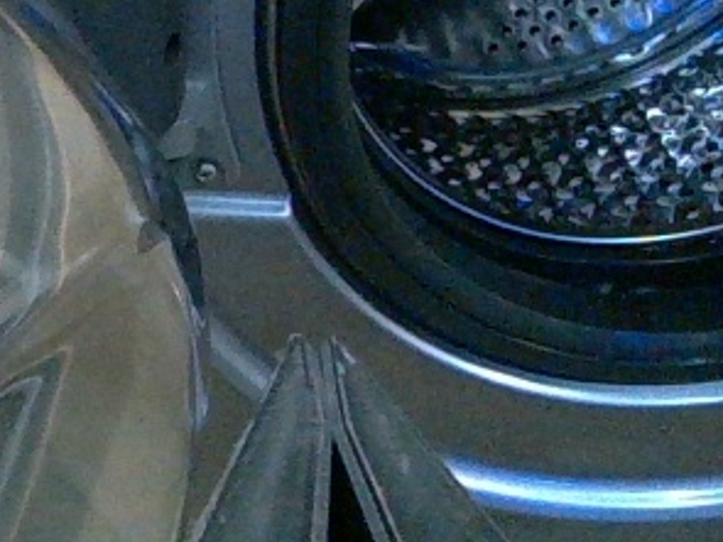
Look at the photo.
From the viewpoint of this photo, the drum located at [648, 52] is 858 mm away.
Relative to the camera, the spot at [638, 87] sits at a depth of 844 mm.
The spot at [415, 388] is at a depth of 473 mm.
